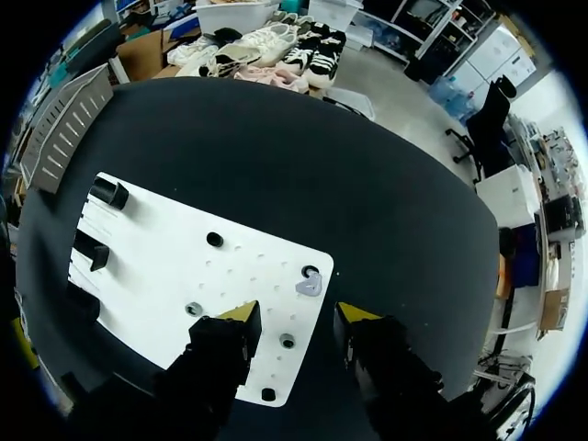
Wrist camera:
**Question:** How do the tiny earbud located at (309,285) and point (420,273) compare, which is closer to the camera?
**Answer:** The tiny earbud located at (309,285).

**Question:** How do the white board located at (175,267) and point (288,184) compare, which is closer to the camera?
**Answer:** The white board located at (175,267).

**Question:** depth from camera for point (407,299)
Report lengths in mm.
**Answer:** 177 mm.

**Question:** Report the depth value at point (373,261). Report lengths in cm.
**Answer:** 17.8 cm.

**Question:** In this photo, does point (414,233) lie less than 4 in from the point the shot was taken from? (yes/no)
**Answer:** No.

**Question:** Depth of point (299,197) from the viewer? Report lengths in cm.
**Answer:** 17.8 cm.

